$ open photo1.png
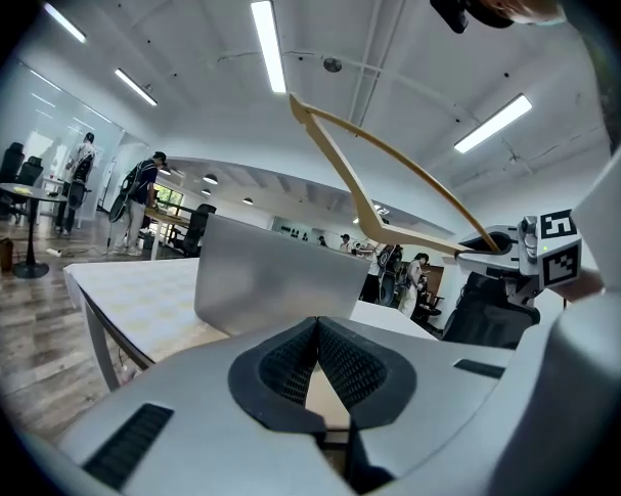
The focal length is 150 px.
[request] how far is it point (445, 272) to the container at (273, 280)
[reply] about 5.2 metres
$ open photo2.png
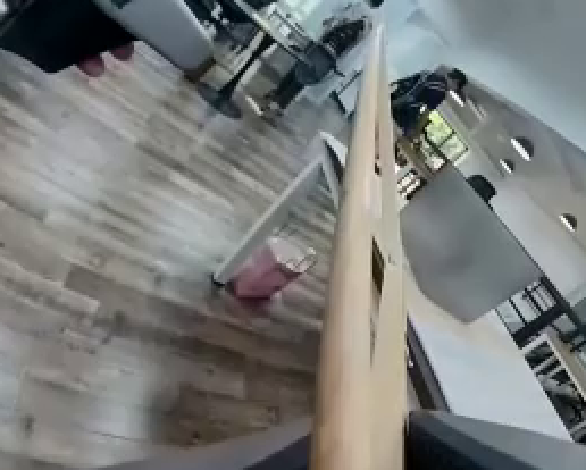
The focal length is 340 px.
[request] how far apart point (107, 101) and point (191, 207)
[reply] about 0.9 metres
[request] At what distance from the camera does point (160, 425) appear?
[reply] about 1.1 metres
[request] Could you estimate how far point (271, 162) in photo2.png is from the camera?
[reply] about 3.2 metres
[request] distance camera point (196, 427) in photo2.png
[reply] about 1.1 metres
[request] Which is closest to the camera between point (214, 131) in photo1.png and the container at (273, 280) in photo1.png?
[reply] the container at (273, 280) in photo1.png
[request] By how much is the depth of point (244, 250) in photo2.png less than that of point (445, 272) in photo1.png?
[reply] 2.0 metres
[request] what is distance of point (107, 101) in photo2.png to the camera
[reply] about 2.1 metres
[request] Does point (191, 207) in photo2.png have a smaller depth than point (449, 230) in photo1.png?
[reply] yes
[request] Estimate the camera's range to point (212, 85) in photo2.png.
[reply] about 3.5 metres
